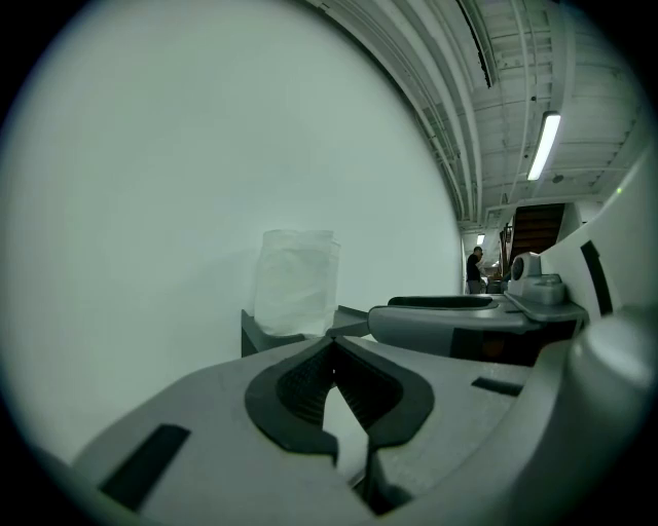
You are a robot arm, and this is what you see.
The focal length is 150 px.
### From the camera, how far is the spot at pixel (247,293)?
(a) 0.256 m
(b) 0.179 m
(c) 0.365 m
b

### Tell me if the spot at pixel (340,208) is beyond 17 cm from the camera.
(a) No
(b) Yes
b

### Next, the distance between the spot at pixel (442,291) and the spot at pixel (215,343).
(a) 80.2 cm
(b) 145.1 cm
b

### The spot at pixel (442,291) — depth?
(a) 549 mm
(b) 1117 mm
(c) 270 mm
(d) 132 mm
b

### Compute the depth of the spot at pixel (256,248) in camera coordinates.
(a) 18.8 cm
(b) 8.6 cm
a

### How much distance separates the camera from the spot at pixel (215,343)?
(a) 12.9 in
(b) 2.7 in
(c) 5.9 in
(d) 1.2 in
c

